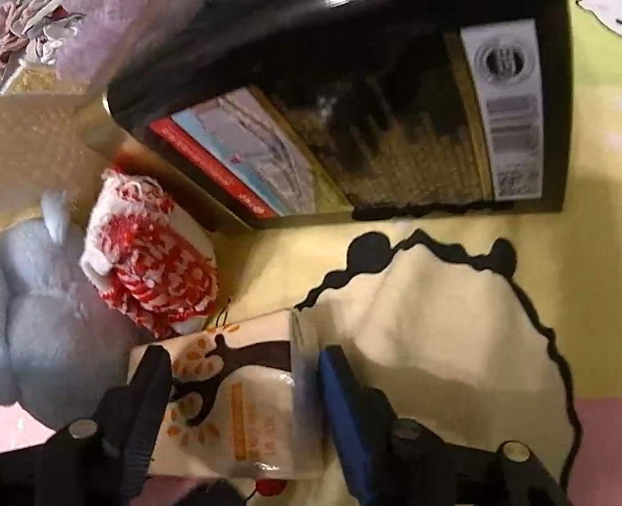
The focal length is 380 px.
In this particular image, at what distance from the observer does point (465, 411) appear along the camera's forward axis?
0.332ft

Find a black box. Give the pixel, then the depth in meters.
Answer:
(371, 58), 0.069 meters

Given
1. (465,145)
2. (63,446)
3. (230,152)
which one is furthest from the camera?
(230,152)

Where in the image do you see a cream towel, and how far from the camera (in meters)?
[10, 158], 0.104 meters

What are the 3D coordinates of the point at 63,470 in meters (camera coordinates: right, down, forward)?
(-0.046, 0.043, 0.054)

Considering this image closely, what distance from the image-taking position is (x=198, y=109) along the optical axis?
92 millimetres

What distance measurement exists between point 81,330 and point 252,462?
0.261 ft

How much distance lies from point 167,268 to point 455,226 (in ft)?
0.320

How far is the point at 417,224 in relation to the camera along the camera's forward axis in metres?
0.130

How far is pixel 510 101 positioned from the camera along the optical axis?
0.069 meters

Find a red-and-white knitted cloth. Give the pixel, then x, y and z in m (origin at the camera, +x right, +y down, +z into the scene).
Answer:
[153,257], at (-0.049, 0.001, 0.112)

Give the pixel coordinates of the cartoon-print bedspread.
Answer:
(621, 201)

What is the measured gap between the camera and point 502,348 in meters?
0.104

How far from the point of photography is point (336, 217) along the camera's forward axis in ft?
0.472

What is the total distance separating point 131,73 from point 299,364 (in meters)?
0.098

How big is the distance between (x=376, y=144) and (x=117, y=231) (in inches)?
3.11

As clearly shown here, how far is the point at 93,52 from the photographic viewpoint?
0.399 feet

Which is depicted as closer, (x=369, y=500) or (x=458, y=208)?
(x=369, y=500)

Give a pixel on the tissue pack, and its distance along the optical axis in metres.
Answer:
(240, 401), 0.103 metres

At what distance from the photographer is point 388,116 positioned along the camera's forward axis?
0.084 metres

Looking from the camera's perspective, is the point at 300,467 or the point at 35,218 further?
the point at 35,218

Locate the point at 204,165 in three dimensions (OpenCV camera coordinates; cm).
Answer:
(-3.4, -2.8, 11.7)
